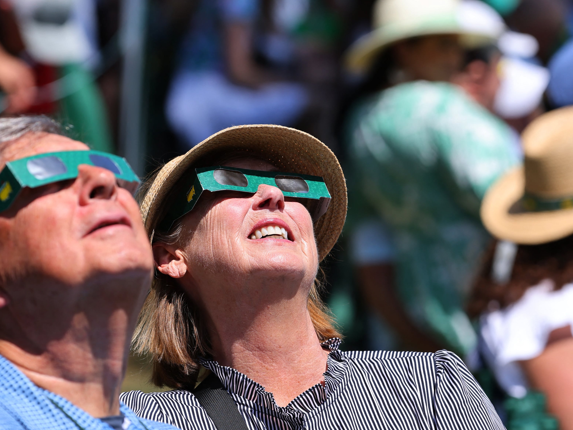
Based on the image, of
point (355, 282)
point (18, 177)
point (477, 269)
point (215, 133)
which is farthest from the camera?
point (355, 282)

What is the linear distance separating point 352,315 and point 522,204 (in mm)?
5075

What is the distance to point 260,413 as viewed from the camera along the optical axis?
4.34m

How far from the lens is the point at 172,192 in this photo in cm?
478

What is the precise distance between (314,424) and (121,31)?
29.9 feet

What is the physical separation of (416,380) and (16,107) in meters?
6.73

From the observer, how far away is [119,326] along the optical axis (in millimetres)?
3535

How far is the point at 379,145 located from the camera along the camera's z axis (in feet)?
30.6

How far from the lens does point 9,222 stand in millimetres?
3445

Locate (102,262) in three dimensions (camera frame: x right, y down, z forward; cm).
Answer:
(-31, 8, 340)

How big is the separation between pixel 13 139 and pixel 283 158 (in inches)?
53.1

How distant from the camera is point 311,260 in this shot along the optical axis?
4570 millimetres

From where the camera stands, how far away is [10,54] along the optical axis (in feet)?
38.3

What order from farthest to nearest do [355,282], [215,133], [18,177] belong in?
[355,282] > [215,133] > [18,177]

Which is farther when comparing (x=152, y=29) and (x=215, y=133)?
(x=152, y=29)

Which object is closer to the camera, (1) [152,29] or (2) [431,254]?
(2) [431,254]

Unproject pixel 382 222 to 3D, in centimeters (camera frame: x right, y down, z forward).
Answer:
(49, 4, 1034)

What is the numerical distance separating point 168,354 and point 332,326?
1.69 ft

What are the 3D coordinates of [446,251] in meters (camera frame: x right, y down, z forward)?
(0.74, 0.17, 9.41)

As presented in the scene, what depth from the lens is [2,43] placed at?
11.7 m

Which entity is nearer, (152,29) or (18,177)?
(18,177)

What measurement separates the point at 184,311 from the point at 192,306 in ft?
0.09

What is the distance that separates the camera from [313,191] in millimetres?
4712
